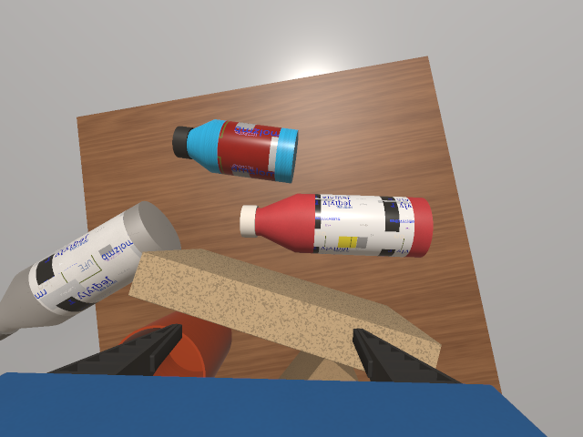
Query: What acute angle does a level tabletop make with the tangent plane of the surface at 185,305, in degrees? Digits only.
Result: 0
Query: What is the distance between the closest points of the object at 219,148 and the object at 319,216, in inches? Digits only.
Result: 0.5
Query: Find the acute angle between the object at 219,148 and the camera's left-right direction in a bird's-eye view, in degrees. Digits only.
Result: 8
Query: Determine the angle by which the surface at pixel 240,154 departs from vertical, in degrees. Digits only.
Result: 65
